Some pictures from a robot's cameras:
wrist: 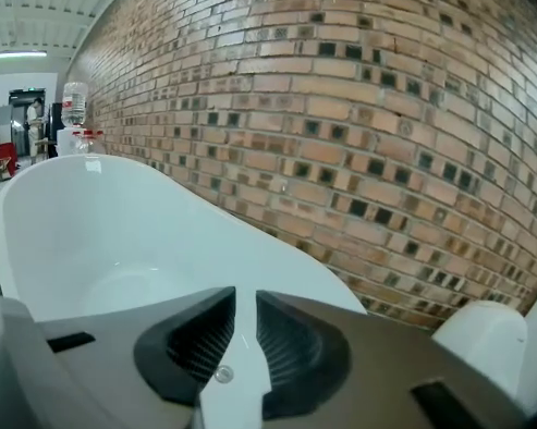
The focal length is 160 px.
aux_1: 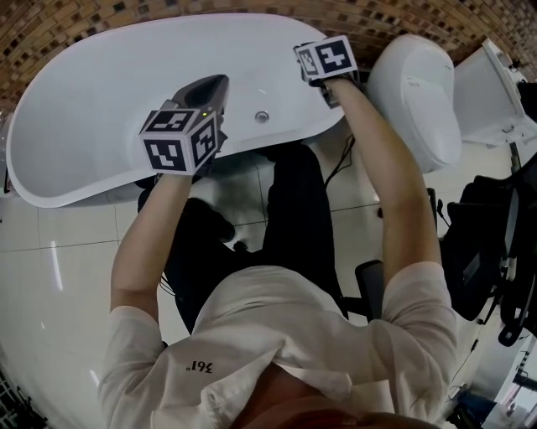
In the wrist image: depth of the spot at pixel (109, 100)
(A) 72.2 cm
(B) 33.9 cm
(A)
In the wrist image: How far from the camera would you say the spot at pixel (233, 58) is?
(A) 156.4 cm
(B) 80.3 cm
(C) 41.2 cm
(C)
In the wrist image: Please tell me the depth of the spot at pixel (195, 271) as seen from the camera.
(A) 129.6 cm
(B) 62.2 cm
(B)
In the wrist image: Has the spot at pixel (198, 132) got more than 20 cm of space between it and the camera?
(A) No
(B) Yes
(B)
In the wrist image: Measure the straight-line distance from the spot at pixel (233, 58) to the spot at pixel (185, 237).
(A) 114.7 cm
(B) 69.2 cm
(B)
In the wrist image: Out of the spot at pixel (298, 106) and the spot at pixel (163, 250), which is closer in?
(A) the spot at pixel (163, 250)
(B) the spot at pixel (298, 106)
(B)
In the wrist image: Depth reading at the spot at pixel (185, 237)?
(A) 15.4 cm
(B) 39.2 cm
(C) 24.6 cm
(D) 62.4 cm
(D)
